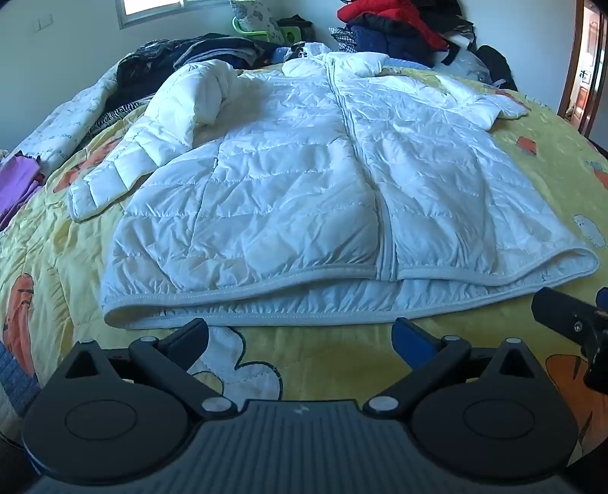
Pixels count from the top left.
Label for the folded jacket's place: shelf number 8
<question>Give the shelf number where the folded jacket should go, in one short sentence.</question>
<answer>The folded jacket should go on shelf number 8.</answer>
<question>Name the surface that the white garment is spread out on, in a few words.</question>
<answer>A bed with a patterned cover</answer>
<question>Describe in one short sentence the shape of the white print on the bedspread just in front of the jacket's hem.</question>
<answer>It is shaped like a flower with rounded petals.</answer>
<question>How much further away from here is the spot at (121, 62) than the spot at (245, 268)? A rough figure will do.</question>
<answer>The depth offset of the spot at (121, 62) relative to the spot at (245, 268) is 51 cm.</answer>
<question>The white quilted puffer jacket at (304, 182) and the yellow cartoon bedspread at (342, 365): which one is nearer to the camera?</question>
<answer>Measured from the camera, the closer of the white quilted puffer jacket at (304, 182) and the yellow cartoon bedspread at (342, 365) is the yellow cartoon bedspread.</answer>
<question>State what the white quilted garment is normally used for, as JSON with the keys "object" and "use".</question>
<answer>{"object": "white quilted jacket", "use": "worn to keep warm"}</answer>
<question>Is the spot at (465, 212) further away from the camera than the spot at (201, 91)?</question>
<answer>no</answer>
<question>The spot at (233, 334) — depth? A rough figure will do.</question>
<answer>The scene depth at the spot at (233, 334) is 20 cm.</answer>
